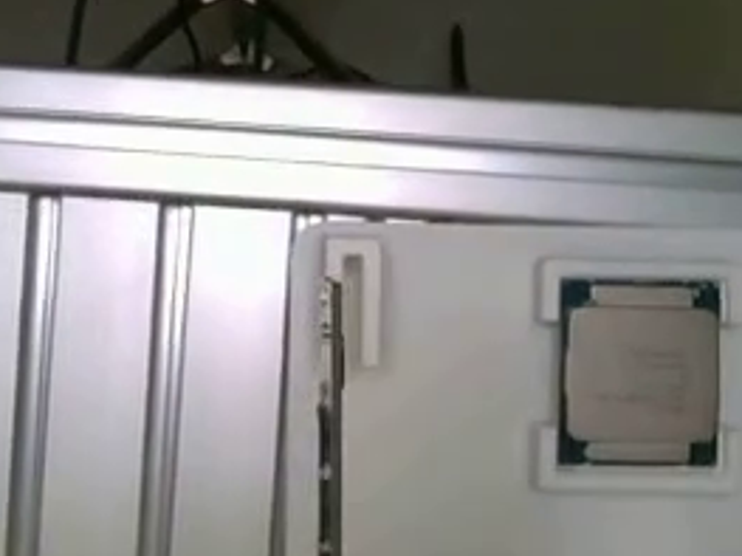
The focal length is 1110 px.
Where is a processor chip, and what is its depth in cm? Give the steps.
Position in the image: (641, 340)
Endpoints: (637, 463), (641, 282)
Apparent size = sqrt((641 - 637)^2 + (463 - 282)^2) = 181 px
Physical size: about 5.1 cm
Distance = focal length * physical size / apparent size = 1110 * 5.1 / 181 = 31.3 cm
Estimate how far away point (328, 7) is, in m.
1.173
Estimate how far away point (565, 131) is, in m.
0.332
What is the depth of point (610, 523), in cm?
32.2
